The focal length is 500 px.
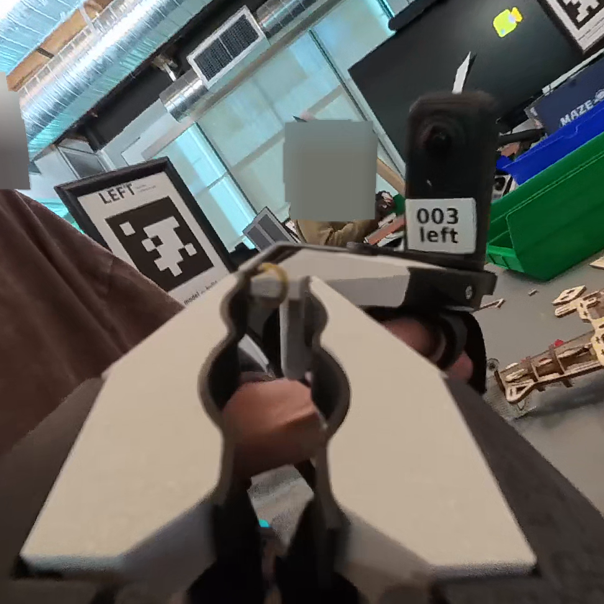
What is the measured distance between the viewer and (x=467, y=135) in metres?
0.262

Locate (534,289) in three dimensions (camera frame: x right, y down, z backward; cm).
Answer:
(29.5, -1.1, -65.6)

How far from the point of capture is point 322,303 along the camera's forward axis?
0.392ft

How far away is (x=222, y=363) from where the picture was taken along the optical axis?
0.100 m

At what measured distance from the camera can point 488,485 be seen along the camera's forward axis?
74 millimetres

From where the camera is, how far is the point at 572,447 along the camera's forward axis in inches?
12.81

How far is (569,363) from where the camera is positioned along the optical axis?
369 mm

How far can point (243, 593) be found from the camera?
29.7cm

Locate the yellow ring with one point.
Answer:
[269, 281]

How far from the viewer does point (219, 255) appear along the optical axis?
36.91 inches
